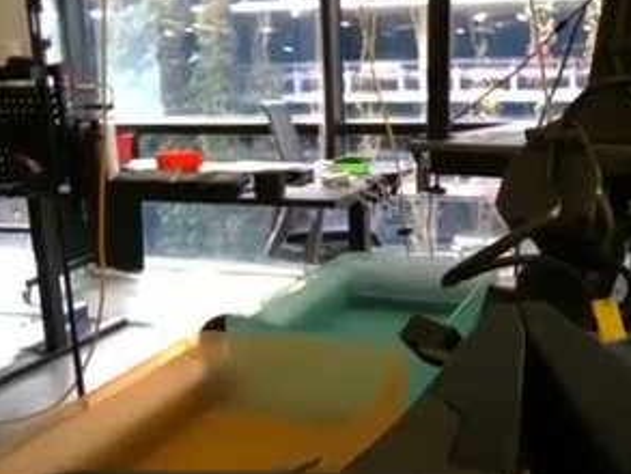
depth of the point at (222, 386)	58.7 cm
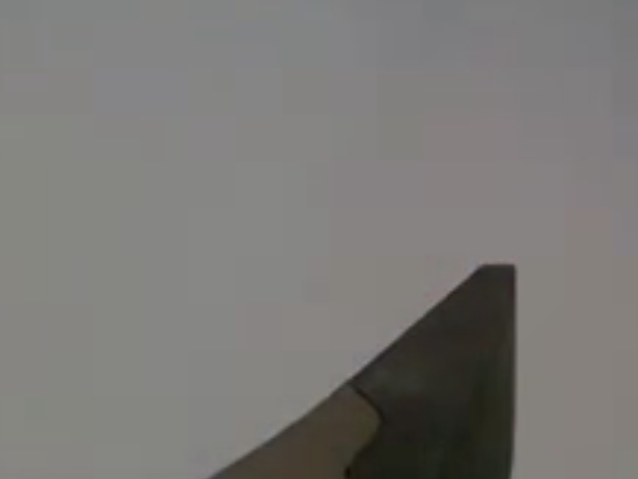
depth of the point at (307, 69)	29.2 cm
